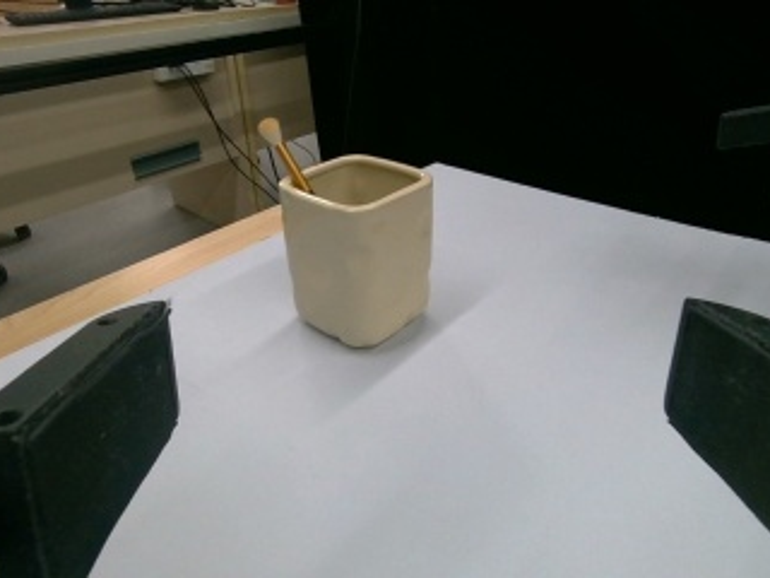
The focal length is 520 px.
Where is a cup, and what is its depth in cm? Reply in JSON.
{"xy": [357, 222], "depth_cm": 30.1}
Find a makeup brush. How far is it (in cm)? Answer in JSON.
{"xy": [268, 128], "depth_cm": 32.4}
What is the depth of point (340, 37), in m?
1.32
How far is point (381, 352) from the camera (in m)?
0.36
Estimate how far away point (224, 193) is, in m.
1.82
